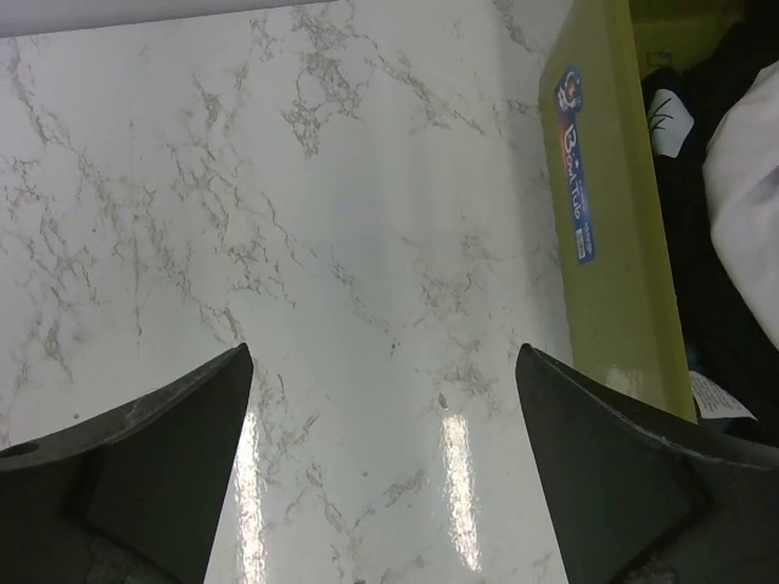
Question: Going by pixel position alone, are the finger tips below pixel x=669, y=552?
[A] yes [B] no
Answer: B

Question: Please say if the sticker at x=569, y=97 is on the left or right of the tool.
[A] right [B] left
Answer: A

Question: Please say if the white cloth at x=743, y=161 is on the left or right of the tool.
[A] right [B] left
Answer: A

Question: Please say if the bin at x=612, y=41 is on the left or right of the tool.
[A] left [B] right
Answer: B

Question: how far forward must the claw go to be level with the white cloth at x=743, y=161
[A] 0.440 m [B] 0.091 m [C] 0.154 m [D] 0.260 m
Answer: C

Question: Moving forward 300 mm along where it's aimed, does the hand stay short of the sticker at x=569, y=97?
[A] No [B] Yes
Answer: A

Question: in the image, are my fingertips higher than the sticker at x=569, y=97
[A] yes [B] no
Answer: B

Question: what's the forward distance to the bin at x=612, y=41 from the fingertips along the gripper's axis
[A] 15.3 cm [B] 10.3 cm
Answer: A

